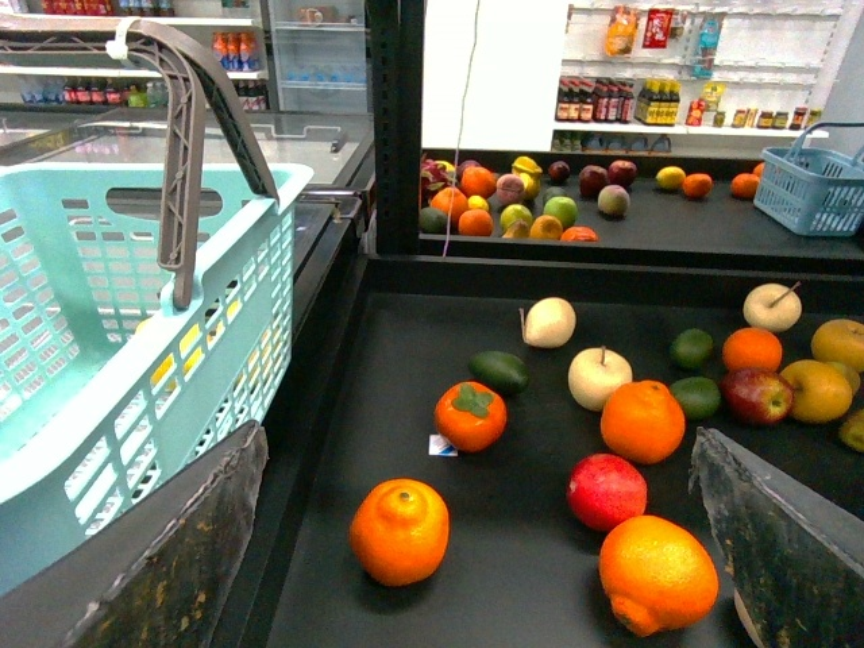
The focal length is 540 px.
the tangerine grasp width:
8.9 cm
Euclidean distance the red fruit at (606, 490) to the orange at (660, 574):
10.0 cm
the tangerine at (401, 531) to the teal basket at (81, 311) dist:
36.6 cm
